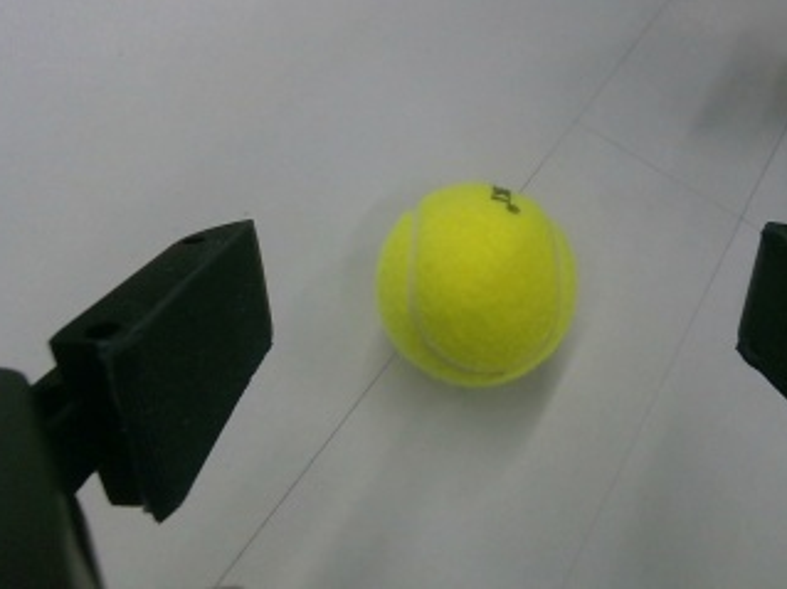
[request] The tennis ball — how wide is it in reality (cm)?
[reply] 6.2
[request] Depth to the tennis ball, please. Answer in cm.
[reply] 15.0
